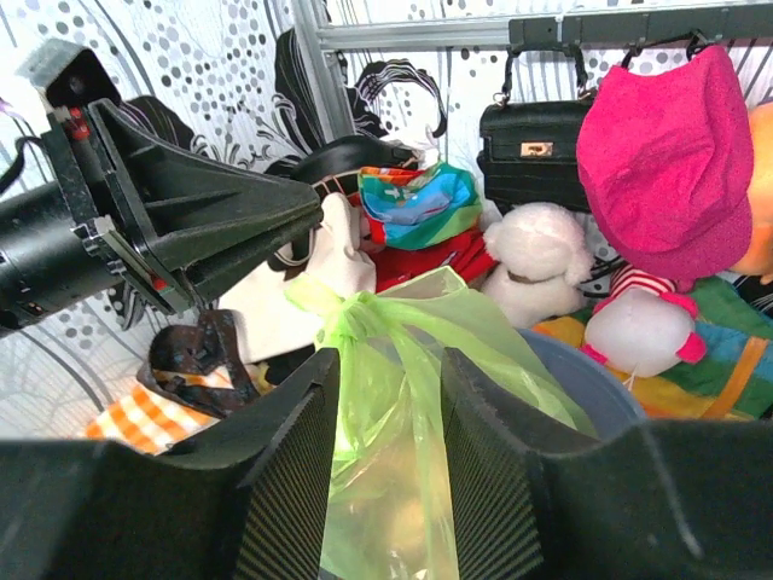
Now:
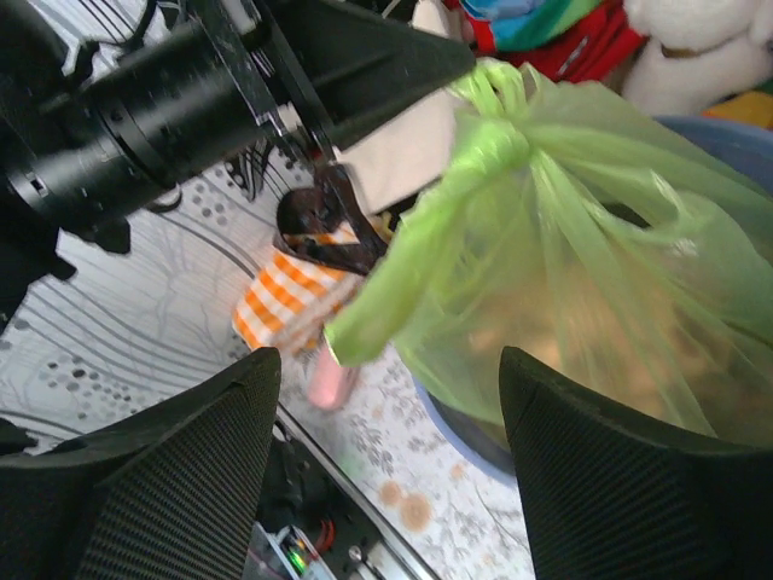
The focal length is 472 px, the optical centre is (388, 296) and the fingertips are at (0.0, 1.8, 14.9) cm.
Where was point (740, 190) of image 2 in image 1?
[566, 397]
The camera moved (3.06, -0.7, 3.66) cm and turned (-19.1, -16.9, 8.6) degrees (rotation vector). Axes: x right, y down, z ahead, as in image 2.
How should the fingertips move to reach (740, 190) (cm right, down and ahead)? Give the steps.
Match in image 1: (566, 397)
Lens distortion: too large to triangulate
Estimated depth ≈ 23.1 cm
Right of the camera ≈ 17.6 cm
Down from the camera ≈ -5.3 cm
Offset = (right, down, depth) - fingertips = (17.6, -5.3, 23.1) - (0.0, 1.8, 14.9) = (17.6, -7.1, 8.2) cm
Between the fingers? no
